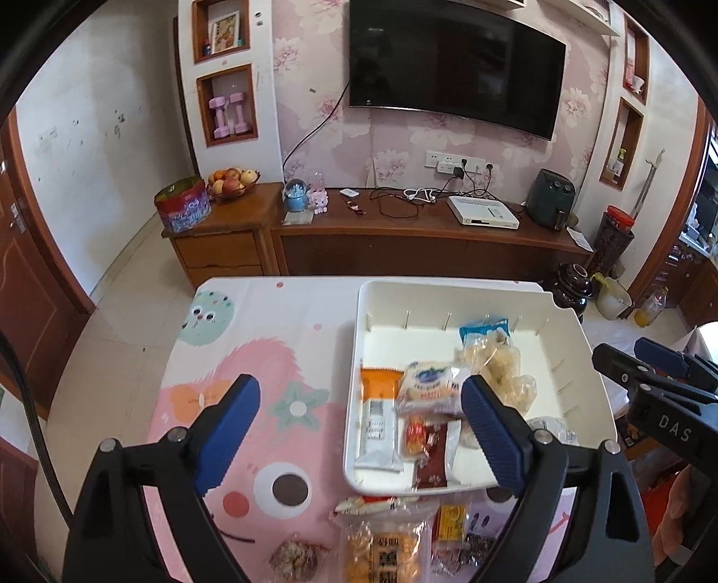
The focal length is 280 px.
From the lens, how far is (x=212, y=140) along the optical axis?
1.040 meters

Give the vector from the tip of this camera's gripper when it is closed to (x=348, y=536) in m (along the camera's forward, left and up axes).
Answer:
(0.058, 0.008, -0.181)

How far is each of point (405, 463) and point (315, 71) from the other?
1.406 metres

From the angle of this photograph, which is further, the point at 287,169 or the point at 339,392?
the point at 287,169

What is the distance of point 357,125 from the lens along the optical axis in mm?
1124

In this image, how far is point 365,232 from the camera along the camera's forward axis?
112.9 cm

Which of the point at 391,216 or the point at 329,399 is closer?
the point at 329,399

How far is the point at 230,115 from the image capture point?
1.001m

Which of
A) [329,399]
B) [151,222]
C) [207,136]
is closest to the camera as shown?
[329,399]

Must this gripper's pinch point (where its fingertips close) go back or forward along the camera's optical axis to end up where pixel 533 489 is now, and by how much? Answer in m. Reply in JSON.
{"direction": "back", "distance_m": 0.083}

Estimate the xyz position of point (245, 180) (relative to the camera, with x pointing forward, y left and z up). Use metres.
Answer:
(1.054, 0.488, 0.540)

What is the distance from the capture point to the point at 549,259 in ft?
3.927

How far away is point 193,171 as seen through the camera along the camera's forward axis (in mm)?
2339

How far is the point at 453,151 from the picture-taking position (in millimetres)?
1199

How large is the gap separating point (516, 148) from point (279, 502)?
1679 millimetres

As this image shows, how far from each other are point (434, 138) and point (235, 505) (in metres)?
1.497

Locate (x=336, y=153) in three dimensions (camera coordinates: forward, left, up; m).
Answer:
(1.236, 0.102, 0.755)

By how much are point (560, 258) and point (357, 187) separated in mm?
1173

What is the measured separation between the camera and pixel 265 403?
0.318 meters

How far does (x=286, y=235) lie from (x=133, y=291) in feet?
3.952

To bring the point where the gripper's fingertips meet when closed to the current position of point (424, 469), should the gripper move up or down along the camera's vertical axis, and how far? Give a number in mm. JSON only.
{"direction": "down", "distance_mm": 143}

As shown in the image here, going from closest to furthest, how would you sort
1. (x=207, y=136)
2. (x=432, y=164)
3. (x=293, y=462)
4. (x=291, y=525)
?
(x=291, y=525) < (x=293, y=462) < (x=207, y=136) < (x=432, y=164)

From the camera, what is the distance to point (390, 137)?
3.824 ft

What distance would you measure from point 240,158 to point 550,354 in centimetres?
140.4

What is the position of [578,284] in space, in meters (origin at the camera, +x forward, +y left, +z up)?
(1.011, -1.063, 0.096)

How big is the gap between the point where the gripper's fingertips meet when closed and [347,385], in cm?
21.9
